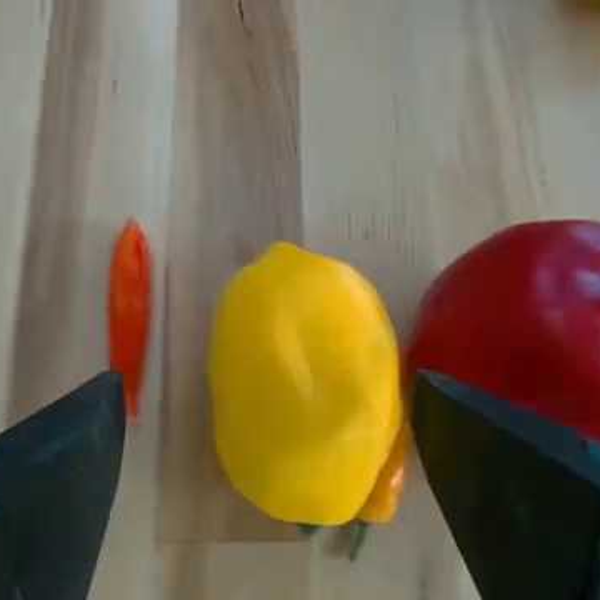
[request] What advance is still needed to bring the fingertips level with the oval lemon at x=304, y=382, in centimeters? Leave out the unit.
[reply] 0.9
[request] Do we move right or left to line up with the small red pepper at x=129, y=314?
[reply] left
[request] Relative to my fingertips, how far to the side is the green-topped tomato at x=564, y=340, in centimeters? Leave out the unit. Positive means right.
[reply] 5.8
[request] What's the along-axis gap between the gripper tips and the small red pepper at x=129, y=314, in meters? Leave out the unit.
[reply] 0.049
